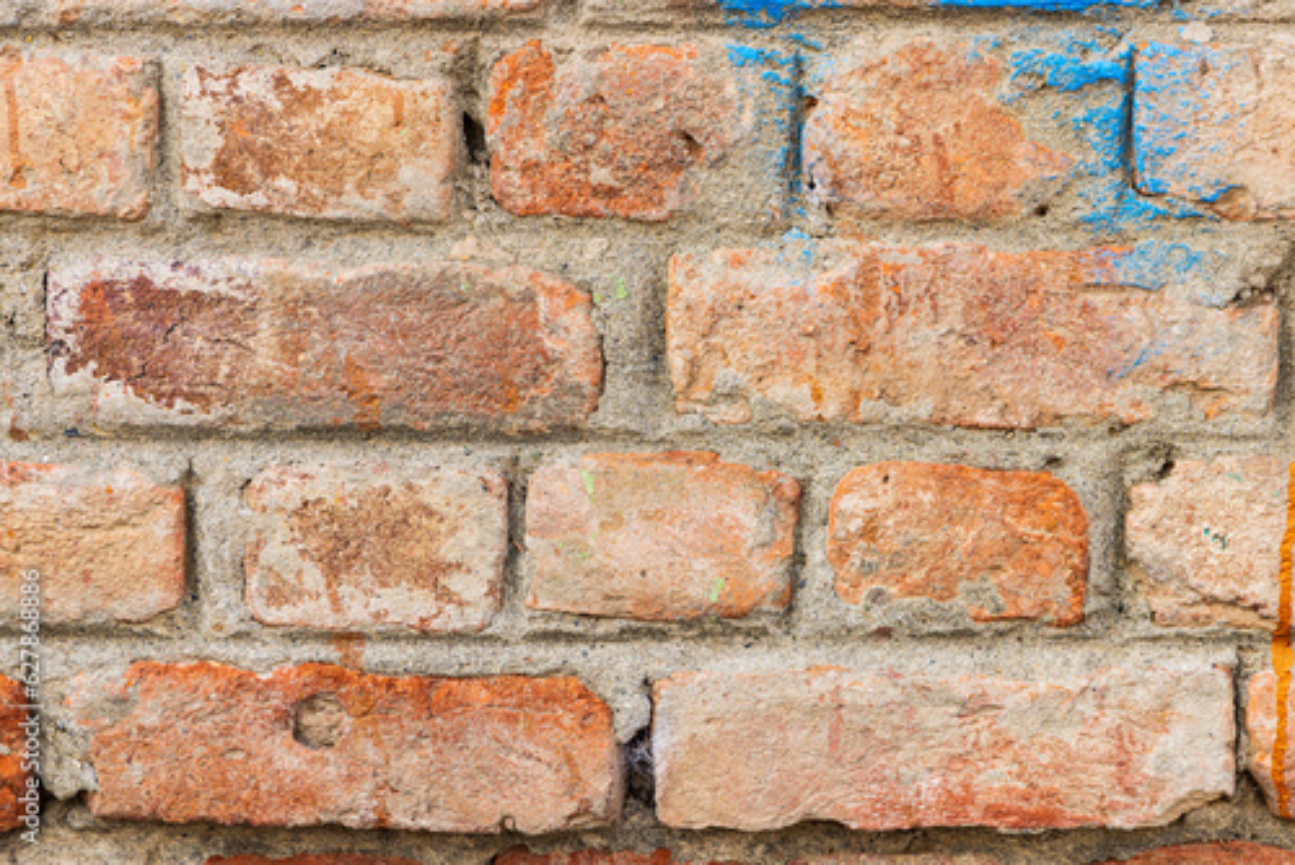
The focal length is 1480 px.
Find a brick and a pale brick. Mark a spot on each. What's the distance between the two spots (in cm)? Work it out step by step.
Brick: at (957, 340), depth: about 60.3 cm
Pale brick: at (938, 749), depth: about 61.8 cm
Offset across the image: about 17.0 cm
Depth offset = 61.8 - 60.3 = 1.5 cm
Straight-line distance = sqrt(offset across the image^2 + depth offset^2) = sqrt(17.0^2 + 1.5^2) = 17.1 cm
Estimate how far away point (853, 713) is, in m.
0.617
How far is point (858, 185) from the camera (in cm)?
60.2
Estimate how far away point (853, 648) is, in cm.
62.1
